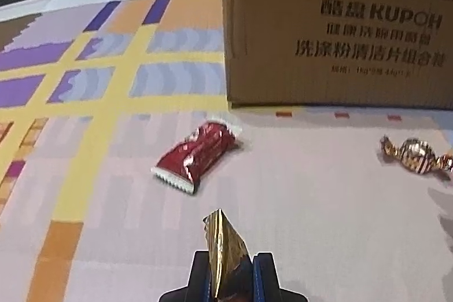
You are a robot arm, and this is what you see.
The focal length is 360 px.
Question: Out of the cardboard box located at (338, 10) and the red candy located at (183, 167), which is the smaller object in actual size? Answer in JSON.
Answer: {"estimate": "red candy"}

Question: For the red candy located at (183, 167), the stationary target, which direction must the cardboard box located at (338, 10) be moved horizontally in the image? Answer in JSON.
Answer: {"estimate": "left"}

Question: If the red candy located at (183, 167) were slid to the gold foil candy located at (231, 266), which way would it move in the image, down or up? Answer in JSON.
Answer: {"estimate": "down"}

Question: With respect to the gold foil candy located at (231, 266), is the cardboard box located at (338, 10) on the right or the left as seen in the photo? Answer in JSON.
Answer: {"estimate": "right"}

